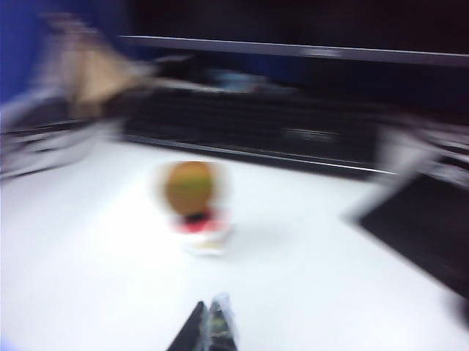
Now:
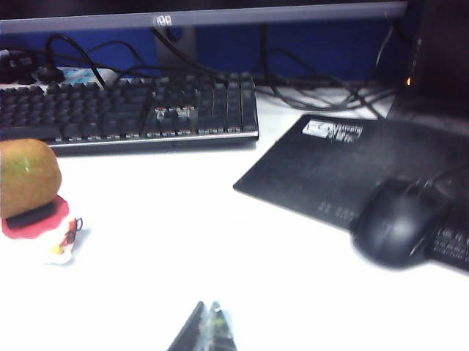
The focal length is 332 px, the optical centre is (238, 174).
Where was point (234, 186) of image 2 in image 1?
[352, 219]
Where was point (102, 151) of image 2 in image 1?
[240, 159]
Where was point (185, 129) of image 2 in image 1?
[314, 154]
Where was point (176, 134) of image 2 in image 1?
[306, 157]
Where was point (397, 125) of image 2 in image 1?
out of view
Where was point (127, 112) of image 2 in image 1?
[265, 128]
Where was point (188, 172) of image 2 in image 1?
[311, 195]
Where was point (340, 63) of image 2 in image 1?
out of view
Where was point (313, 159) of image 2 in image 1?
[436, 207]
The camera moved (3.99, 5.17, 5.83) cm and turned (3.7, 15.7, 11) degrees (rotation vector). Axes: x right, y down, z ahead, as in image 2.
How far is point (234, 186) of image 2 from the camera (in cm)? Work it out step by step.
Same point in image 1: (352, 219)
Lens distortion: small
Without the rotation = (352, 219) rotated by (-3.7, -15.7, -11) degrees = (266, 225)
Disparity in y = 225 - 186 = 39 px
Pixels from centre = 225 - 174 = 51 px
Depth = (focal length * move down - pixels from centre * move ahead) / disparity = (332 * 5.17 - 51 * 5.83) / 39 = (1716.44 - 297.33) / 39 = 1419.11 / 39 = 36.4 cm
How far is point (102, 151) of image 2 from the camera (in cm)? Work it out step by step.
Same point in image 1: (240, 159)
Lens distortion: small
Without the rotation = (240, 159) rotated by (-3.7, -15.7, -11) degrees = (146, 189)
Disparity in x = 146 - 102 = 44 px
Pixels from centre = 146 - 238 = -92 px
Depth = (focal length * move right - pixels from centre * move ahead) / disparity = (332 * 3.99 - (-92) * 5.83) / 44 = (1324.68 - (-536.36)) / 44 = 1861.04 / 44 = 42.3 cm
